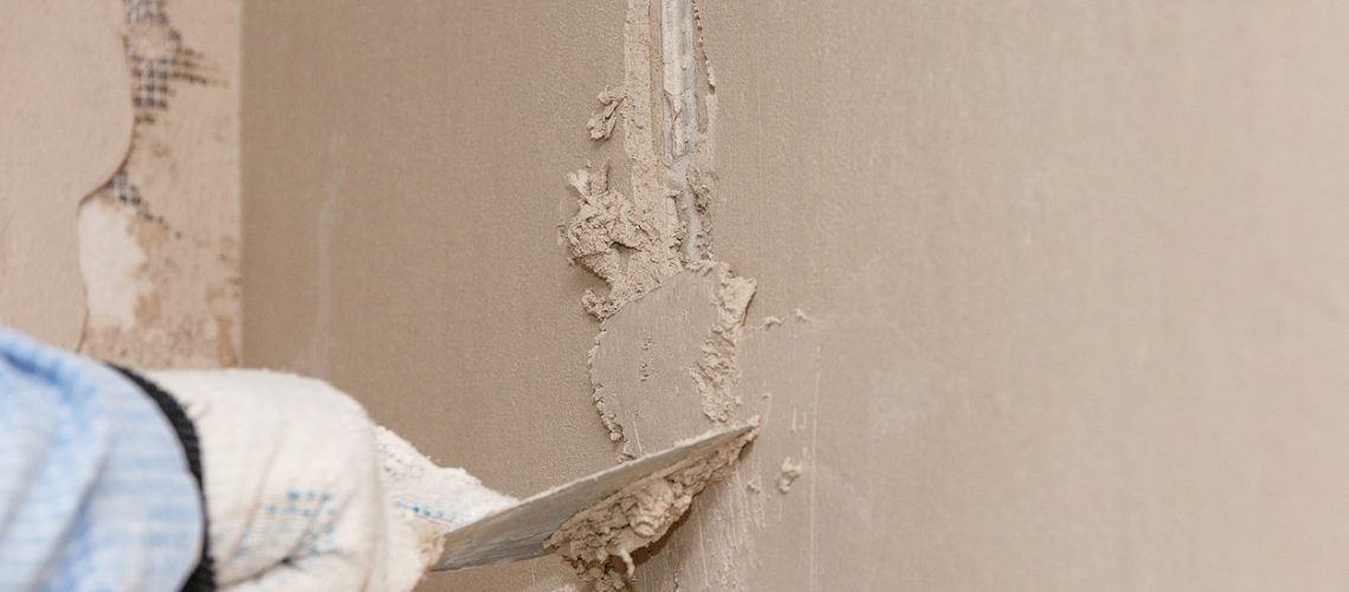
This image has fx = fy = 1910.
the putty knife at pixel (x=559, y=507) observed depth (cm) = 67.1
